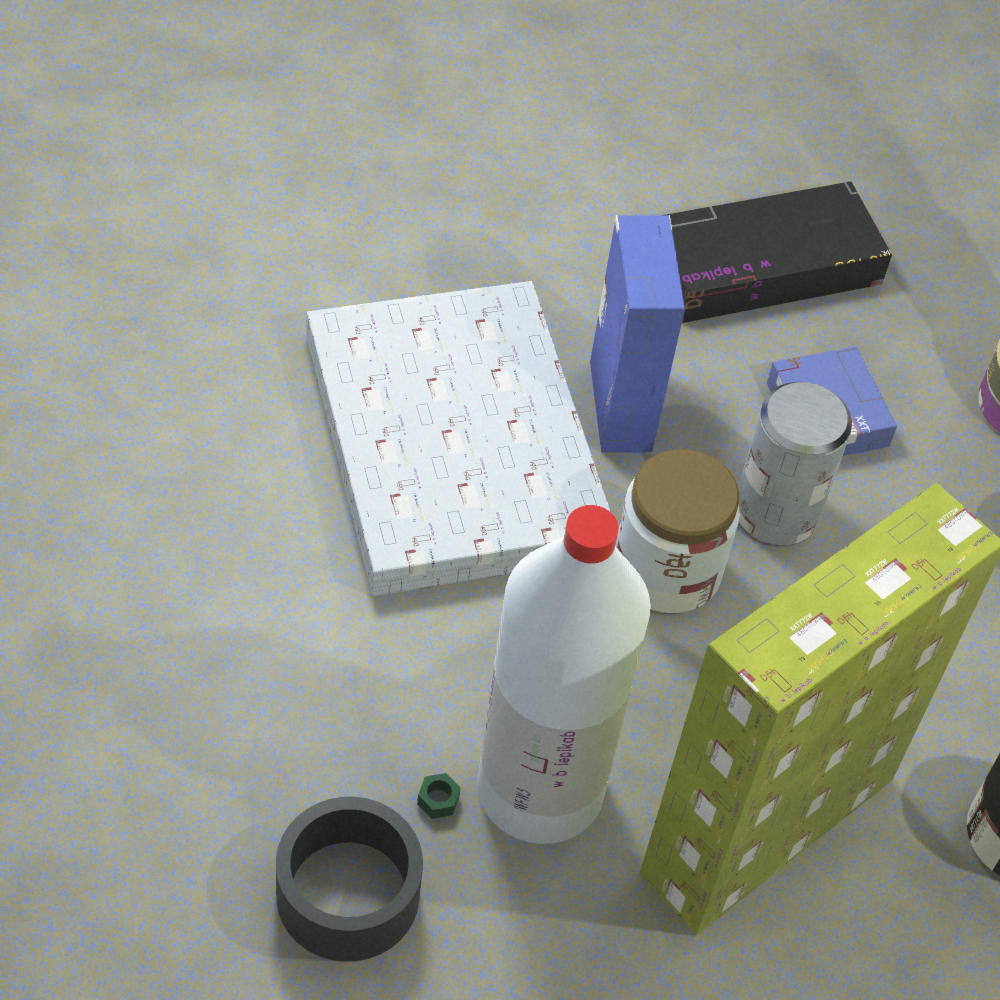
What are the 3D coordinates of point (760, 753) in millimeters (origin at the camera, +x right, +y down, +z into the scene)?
(148, 144, 1197)

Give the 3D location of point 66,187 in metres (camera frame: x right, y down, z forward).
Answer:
(-0.359, -0.258, 1.743)

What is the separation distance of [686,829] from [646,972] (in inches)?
4.58

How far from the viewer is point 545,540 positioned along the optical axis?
153.2cm

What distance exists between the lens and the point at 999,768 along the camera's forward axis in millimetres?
1385

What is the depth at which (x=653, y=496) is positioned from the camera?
4.844 feet

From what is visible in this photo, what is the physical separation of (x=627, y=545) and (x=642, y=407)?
128mm

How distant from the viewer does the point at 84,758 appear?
1.44 meters

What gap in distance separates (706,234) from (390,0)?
15.96 inches

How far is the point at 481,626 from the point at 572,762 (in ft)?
0.69

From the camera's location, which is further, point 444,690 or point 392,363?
point 392,363

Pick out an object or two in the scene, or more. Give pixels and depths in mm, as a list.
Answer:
- jar (679,527): 1463 mm
- box (776,250): 1713 mm

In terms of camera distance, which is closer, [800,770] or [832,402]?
[800,770]

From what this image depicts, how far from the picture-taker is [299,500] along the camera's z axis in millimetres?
1576

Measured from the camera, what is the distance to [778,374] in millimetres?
1650

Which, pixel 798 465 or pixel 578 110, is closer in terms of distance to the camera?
pixel 798 465

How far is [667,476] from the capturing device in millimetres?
1488

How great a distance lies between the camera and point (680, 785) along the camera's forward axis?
4.263 ft
